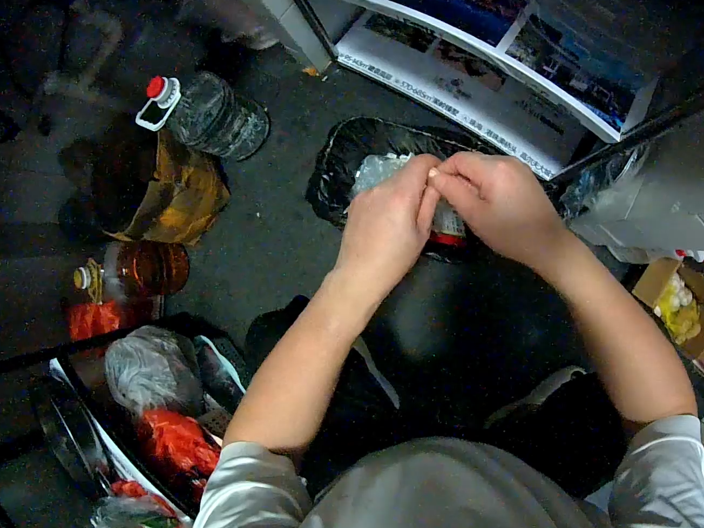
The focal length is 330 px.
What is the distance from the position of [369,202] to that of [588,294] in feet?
0.67

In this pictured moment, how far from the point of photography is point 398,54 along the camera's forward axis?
63.7 cm

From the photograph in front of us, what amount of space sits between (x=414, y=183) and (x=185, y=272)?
2.722 feet

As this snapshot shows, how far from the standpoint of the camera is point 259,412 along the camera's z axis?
290mm

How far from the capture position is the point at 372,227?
280mm

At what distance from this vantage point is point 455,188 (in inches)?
10.55

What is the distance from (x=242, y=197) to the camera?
83.3 cm

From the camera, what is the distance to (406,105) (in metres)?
0.68

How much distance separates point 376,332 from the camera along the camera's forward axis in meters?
0.74

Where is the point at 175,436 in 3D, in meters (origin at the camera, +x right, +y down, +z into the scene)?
(-0.334, 0.315, 0.490)

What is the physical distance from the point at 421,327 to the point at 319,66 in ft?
2.20

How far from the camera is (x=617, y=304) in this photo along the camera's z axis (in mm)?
205

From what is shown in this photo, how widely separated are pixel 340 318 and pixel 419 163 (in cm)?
15.5

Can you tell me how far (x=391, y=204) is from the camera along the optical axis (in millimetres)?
276

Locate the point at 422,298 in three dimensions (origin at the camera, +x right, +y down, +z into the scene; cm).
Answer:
(15.2, 7.6, 70.5)

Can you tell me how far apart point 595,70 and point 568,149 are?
306 mm

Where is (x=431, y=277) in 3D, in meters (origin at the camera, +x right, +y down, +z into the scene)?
(0.167, 0.028, 0.688)
